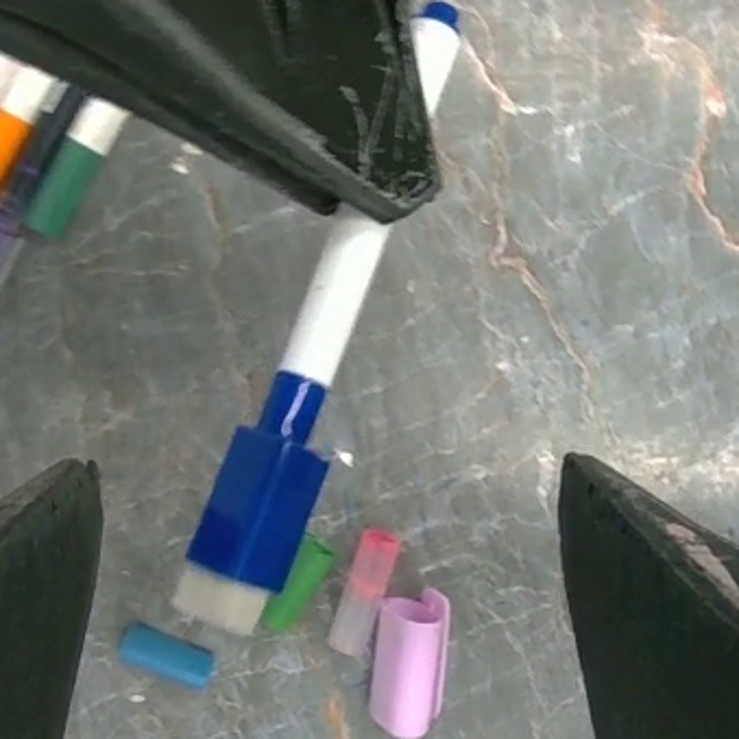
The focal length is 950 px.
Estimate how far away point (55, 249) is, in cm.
30.0
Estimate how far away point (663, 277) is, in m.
0.301
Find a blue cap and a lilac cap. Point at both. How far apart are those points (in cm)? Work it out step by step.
Blue cap: pixel (153, 652), depth ≈ 30.0 cm
Lilac cap: pixel (417, 620), depth ≈ 29.3 cm
Offset in the image plane ≈ 8.4 cm
Depth offset = 30.0 - 29.3 = 0.7 cm
Distance = √(offset in the image plane² + depth offset²) = √(8.4² + 0.7²) = 8.4 cm
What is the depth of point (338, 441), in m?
0.305
